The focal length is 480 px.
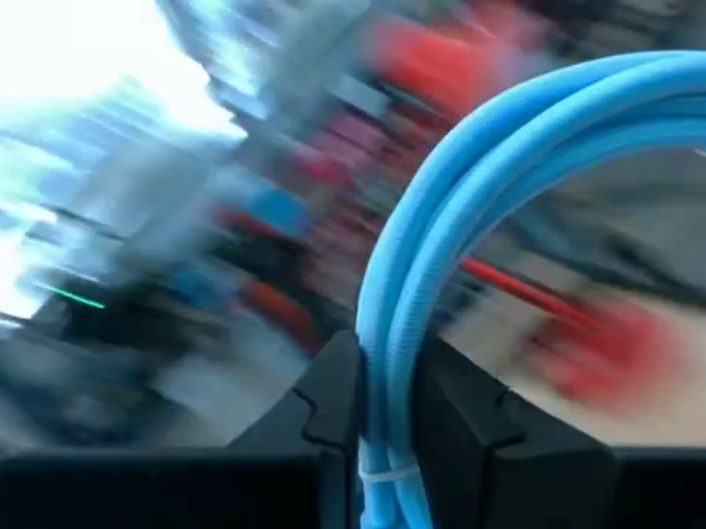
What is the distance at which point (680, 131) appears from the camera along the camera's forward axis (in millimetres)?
98

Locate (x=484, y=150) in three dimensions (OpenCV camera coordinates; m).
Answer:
(0.025, -0.022, 0.093)

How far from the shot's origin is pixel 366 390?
89 mm

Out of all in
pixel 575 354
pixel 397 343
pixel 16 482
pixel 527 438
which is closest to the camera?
pixel 16 482

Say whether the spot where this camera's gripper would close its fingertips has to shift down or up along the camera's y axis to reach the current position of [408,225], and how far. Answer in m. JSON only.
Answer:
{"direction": "up", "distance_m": 0.026}

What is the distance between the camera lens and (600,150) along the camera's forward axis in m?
0.097

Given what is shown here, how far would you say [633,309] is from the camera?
0.636 m

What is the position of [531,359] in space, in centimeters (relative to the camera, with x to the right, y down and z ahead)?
(27.6, 14.8, 74.6)

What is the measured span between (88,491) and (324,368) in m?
0.050

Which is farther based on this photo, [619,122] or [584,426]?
[584,426]

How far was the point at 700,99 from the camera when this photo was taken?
0.097 metres

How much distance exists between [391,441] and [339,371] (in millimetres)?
19

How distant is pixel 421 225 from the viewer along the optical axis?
0.298 feet

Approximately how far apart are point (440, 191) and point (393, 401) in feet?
0.133

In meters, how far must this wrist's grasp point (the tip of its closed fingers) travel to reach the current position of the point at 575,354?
0.633

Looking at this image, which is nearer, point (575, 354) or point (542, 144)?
point (542, 144)

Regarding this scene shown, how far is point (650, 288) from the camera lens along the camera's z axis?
664 millimetres

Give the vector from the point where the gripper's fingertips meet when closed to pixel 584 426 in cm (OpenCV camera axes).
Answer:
(26.9, 17.4, 46.1)

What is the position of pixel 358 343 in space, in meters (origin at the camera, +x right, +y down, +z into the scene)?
(0.001, 0.016, 0.096)

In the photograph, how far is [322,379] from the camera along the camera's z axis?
77 millimetres

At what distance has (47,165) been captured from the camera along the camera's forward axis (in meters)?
3.199

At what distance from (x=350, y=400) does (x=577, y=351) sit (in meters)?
0.672

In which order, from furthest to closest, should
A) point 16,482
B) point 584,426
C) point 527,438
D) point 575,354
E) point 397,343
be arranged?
point 575,354
point 584,426
point 397,343
point 527,438
point 16,482

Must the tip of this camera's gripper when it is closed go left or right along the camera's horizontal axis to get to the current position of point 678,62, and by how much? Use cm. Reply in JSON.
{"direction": "right", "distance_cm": 5.5}

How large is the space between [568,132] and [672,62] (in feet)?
0.076

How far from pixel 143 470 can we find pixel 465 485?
0.152ft

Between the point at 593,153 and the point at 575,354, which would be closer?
the point at 593,153
